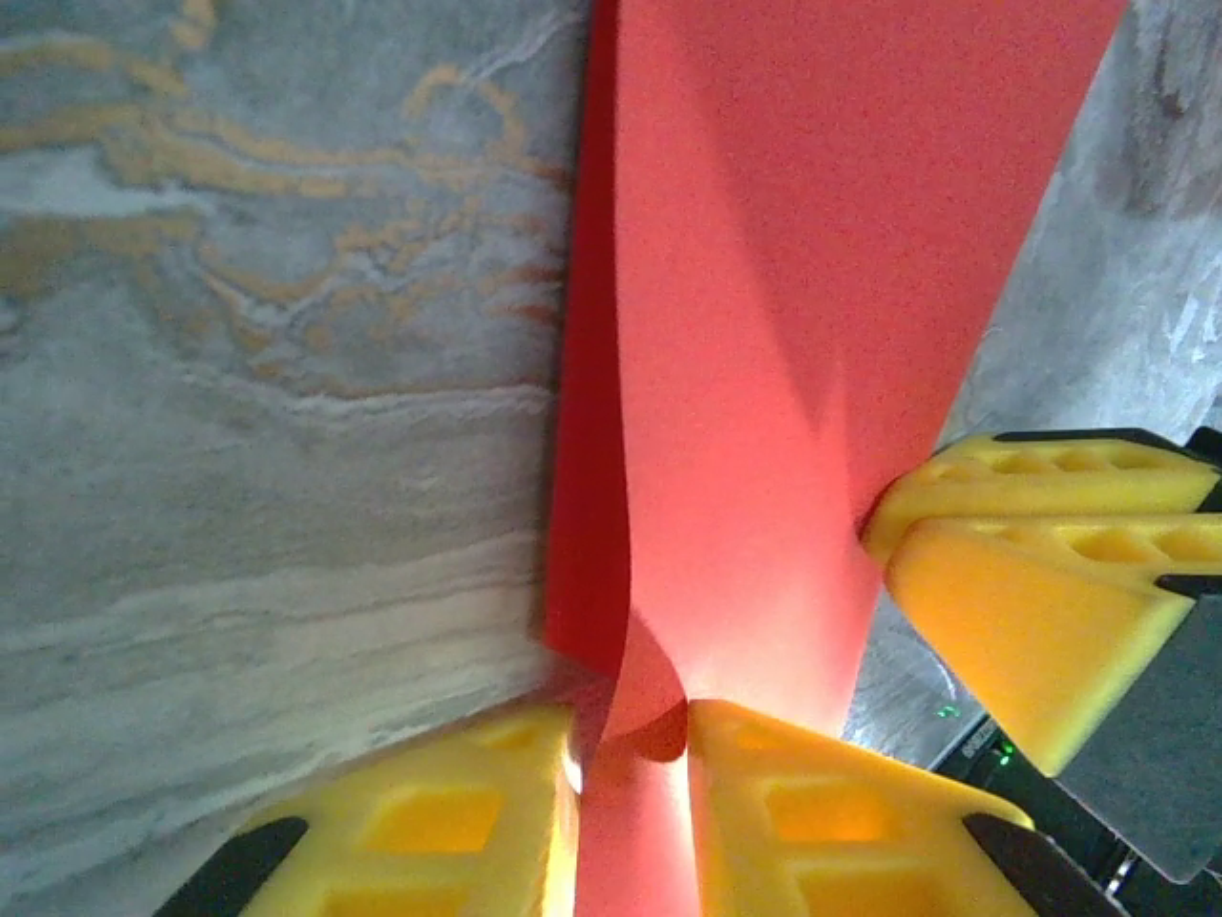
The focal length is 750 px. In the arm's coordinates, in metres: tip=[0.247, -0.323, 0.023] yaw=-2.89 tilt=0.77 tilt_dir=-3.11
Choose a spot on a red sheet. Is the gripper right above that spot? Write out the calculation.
Red sheet: at (812, 182)
Spot straight below the gripper: (601, 714)
Gap right in the image ~ 0.035 m
Gap up in the image ~ 0.059 m
Image right, in the arm's axes = (cos(yaw), sin(yaw)) = (cos(-2.89), sin(-2.89)) = (-0.969, -0.249)
Image up, in the arm's axes = (-sin(yaw), cos(yaw)) = (0.249, -0.969)
Move = gap right * image right + gap up * image up = 0.035 * (-0.969, -0.249) + 0.059 * (0.249, -0.969) = (-0.019, -0.066) m
Target = tip + move = (0.247, -0.323) + (-0.019, -0.066) = (0.228, -0.389) m
Distance to move = sqrt((-0.019)**2 + (-0.066)**2) = 0.069 m
Lined up (within 0.02 m)? 0.069 >= 0.02, so no
